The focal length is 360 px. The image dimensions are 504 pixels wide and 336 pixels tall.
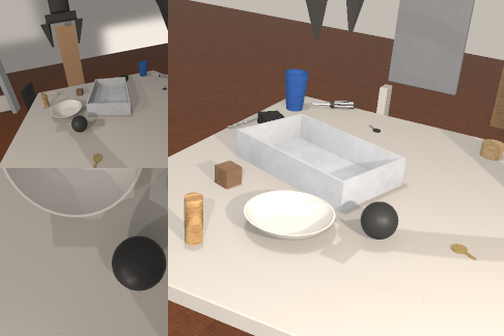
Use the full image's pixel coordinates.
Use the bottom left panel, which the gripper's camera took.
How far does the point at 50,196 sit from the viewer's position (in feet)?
1.401

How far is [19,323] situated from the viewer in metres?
0.549

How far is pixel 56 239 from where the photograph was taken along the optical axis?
47.4 centimetres

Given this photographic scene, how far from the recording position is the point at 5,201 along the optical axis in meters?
0.459

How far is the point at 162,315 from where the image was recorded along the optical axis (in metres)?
0.506
